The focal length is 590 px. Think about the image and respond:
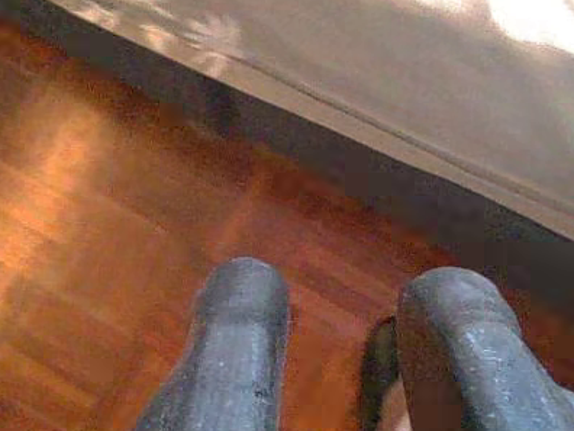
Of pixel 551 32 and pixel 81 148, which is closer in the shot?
pixel 551 32

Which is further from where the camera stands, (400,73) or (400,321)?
(400,73)

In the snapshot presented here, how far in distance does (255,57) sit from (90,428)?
20.14 inches

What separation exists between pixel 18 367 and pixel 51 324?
0.066 m

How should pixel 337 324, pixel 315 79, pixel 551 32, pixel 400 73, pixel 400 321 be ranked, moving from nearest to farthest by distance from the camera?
pixel 400 321 < pixel 551 32 < pixel 400 73 < pixel 315 79 < pixel 337 324

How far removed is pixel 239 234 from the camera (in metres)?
0.683

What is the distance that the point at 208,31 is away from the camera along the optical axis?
0.371 meters

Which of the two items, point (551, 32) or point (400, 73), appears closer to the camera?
point (551, 32)

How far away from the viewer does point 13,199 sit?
710 millimetres

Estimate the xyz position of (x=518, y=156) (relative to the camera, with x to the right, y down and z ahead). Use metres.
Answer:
(0.125, -0.032, 0.315)

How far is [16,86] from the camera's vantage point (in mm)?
727

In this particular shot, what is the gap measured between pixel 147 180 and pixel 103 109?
0.101m

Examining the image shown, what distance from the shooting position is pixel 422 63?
298 millimetres

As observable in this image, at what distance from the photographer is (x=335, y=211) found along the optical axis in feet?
2.220

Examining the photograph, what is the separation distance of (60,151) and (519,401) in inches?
28.39

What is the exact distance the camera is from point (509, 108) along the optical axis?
0.291 meters

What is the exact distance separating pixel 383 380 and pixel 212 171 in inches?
12.35

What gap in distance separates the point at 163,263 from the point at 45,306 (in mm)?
152

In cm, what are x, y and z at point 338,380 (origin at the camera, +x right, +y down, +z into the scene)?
(5.9, 19.2, 66.0)

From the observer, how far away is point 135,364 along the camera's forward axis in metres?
0.673

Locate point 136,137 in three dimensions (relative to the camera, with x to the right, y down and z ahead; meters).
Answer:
(-0.179, -0.092, 0.704)

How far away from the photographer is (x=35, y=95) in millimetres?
723

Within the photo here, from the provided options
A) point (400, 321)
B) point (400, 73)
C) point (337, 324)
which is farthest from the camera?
point (337, 324)
